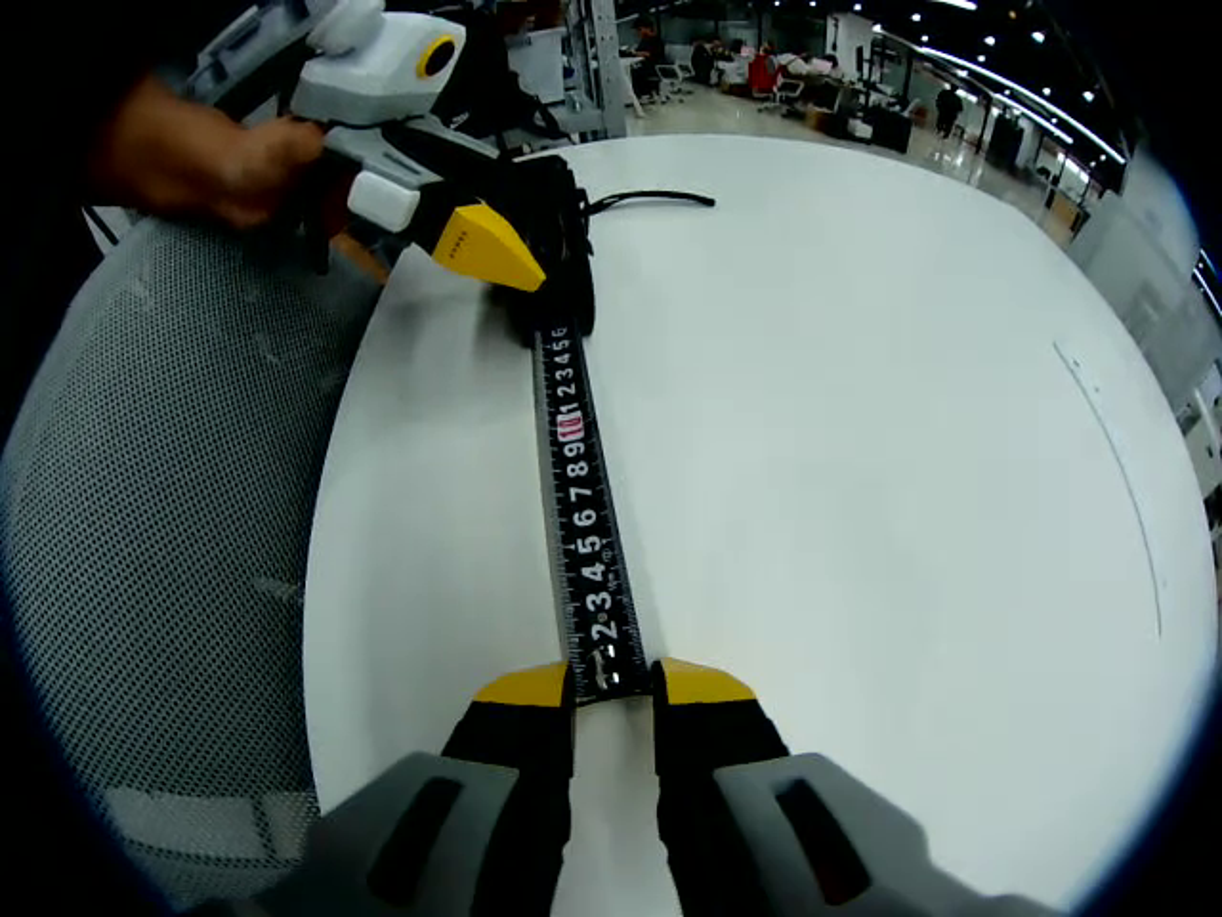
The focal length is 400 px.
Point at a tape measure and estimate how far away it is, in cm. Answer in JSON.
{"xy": [596, 612], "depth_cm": 12.1}
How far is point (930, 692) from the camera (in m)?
0.107
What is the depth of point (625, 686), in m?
0.111
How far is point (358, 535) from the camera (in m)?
0.161
